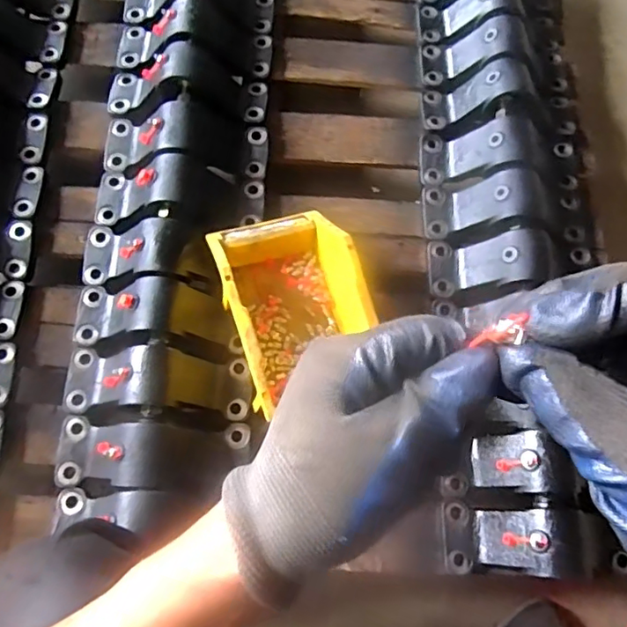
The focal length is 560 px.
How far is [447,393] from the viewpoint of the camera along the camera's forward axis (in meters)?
0.219

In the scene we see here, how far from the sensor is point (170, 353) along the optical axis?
643mm

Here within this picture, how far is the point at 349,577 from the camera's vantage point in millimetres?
750

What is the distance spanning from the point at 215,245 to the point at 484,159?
0.379 metres

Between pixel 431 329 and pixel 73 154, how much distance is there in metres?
0.753

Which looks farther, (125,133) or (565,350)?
(125,133)

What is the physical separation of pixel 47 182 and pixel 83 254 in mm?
135

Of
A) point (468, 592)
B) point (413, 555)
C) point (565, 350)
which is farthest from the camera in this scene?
point (468, 592)

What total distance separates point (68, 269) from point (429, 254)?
49.6 centimetres

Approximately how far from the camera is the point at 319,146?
2.675ft

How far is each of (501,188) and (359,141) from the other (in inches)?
8.73

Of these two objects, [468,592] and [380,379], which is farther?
[468,592]

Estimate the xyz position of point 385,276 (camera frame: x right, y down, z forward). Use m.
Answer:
(0.097, -0.051, 0.753)

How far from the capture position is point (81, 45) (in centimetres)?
86.1

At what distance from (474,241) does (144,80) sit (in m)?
0.512

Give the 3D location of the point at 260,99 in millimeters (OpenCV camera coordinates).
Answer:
(-79, -316, 825)

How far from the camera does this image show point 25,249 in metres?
0.741

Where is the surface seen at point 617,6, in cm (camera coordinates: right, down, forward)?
(55.8, -56.3, 102.2)

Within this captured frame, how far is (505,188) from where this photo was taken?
714 mm

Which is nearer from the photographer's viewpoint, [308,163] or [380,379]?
[380,379]

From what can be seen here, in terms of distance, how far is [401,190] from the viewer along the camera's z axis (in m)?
0.937

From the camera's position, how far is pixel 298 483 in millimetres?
213

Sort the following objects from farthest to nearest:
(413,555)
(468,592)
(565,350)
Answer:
(468,592), (413,555), (565,350)
